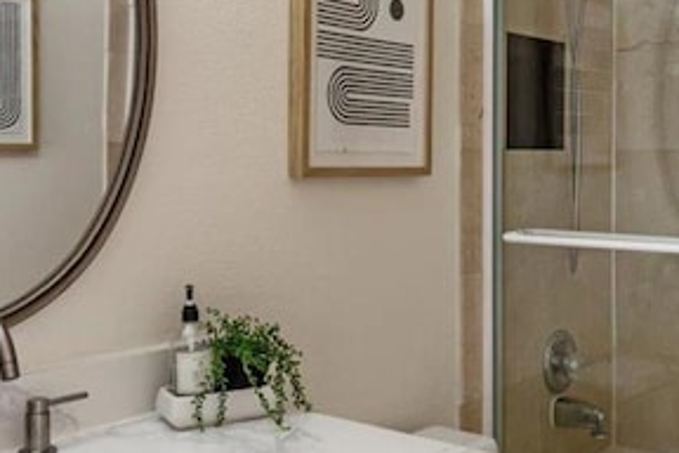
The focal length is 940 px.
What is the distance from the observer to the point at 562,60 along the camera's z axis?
2232 mm

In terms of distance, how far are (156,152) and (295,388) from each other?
0.45m

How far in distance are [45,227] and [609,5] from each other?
1.35m

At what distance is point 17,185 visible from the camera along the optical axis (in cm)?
142

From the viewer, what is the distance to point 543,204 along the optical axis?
2269mm

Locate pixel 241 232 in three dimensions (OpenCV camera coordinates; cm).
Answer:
(-17, 1, 174)

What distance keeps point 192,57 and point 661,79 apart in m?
1.07

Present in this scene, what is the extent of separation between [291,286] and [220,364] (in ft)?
1.07

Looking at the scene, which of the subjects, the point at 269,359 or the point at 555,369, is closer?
the point at 269,359

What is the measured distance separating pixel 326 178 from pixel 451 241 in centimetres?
48

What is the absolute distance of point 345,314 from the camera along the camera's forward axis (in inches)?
77.2

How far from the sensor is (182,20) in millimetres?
1622

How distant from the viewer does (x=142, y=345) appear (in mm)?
1590

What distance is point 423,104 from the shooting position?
2096 mm

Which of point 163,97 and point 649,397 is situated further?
point 649,397

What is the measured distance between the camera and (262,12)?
1.75 meters

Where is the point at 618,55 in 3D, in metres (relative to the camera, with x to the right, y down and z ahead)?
(0.65, -0.40, 2.13)

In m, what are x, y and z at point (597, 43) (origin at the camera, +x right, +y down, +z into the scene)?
(0.61, -0.43, 2.16)

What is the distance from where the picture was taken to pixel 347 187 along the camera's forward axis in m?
1.95

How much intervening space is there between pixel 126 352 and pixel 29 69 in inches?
18.3

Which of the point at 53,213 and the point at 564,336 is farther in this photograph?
the point at 564,336

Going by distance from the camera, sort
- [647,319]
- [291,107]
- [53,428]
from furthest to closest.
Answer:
1. [647,319]
2. [291,107]
3. [53,428]

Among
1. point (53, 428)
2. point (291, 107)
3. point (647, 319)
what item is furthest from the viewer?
point (647, 319)
